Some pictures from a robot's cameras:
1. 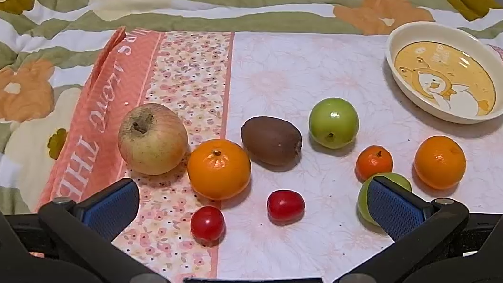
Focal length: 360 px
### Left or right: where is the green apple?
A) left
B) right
B)

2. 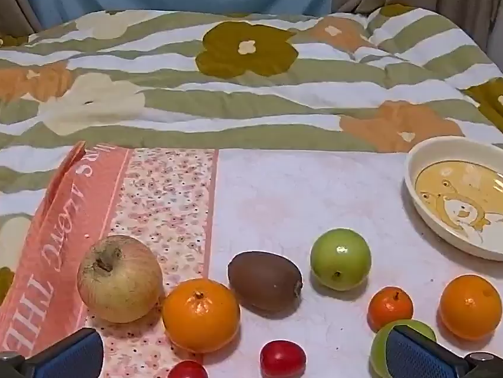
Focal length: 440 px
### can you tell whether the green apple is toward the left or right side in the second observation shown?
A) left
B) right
B)

